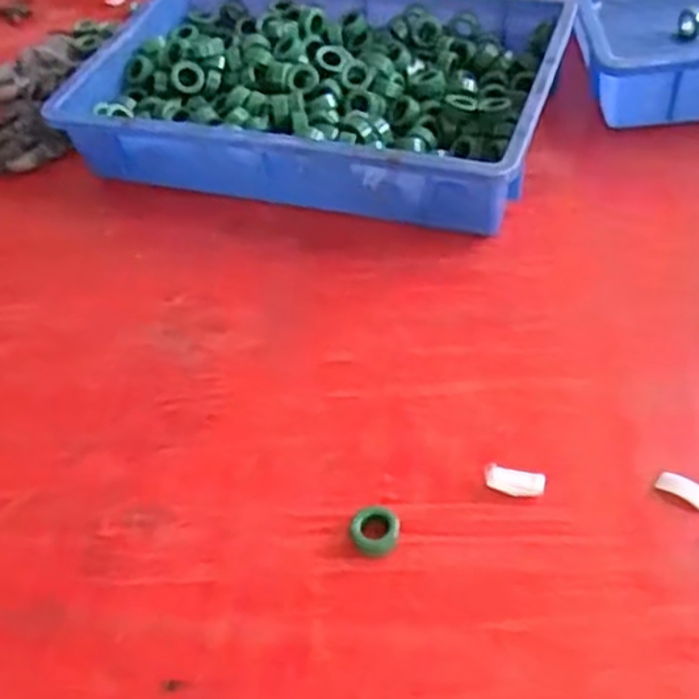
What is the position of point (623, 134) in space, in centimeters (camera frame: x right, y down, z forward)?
(27.0, -21.1, 81.6)

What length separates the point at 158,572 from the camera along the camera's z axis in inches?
20.82

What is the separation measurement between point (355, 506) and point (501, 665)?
0.454 ft

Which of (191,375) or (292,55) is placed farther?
(292,55)

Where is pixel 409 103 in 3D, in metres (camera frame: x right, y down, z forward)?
(0.055, -0.226, 0.773)

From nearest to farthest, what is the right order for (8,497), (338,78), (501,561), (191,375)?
(501,561) < (8,497) < (191,375) < (338,78)

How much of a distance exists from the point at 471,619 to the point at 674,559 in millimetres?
130

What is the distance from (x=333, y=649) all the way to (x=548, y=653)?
4.93 inches

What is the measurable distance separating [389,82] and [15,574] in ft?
1.74

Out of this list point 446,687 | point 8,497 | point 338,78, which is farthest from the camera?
point 338,78

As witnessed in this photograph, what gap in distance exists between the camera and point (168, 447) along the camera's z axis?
1.981 feet

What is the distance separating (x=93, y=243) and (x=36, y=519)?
30.2 centimetres

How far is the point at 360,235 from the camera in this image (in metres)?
0.76

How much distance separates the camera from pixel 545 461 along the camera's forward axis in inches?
21.70

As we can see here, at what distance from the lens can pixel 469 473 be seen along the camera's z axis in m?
0.55

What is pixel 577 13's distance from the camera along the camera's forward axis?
2.615ft

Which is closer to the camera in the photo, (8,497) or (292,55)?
(8,497)

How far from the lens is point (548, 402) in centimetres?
59.0

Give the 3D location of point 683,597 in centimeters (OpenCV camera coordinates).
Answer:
(19.7, 14.6, 47.4)

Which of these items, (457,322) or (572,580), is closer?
(572,580)

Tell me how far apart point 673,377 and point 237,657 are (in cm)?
35.1

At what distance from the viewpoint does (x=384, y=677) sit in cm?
46.6

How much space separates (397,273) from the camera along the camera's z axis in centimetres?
71.7
